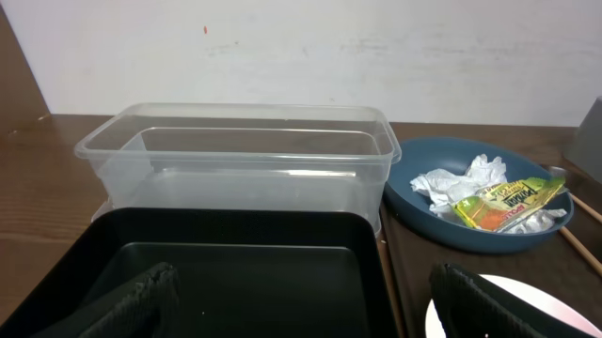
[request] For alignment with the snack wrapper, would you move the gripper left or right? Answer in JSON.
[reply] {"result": "right"}
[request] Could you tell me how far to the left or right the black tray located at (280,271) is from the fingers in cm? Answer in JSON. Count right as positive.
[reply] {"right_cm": -2.1}
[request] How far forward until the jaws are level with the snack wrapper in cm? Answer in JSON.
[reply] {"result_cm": 21.4}
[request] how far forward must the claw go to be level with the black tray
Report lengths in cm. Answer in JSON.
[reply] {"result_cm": 15.1}
